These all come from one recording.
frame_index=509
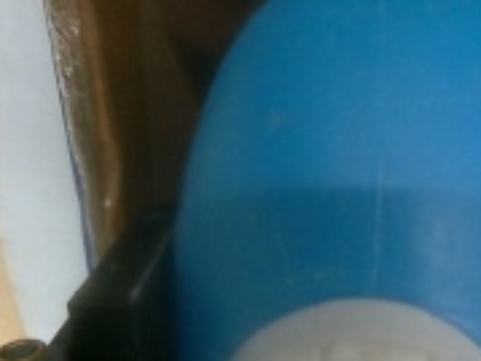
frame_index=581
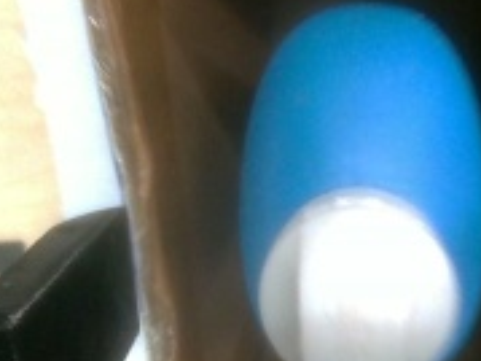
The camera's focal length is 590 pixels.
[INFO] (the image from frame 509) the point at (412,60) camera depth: 79 millimeters
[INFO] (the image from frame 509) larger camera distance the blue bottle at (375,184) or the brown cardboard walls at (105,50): the brown cardboard walls
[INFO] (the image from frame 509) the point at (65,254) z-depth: 296 millimeters
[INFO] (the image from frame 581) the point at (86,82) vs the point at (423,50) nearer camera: the point at (423,50)
